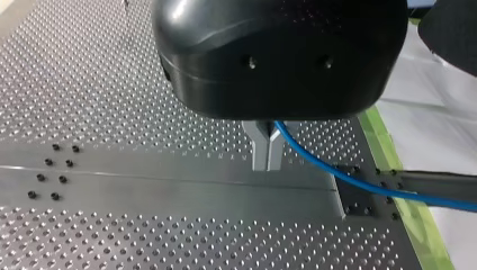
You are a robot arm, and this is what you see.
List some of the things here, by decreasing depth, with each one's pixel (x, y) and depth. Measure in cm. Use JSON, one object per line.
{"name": "black metal bracket", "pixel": [356, 201], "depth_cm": 53.6}
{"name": "green tape", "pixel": [423, 233], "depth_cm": 51.6}

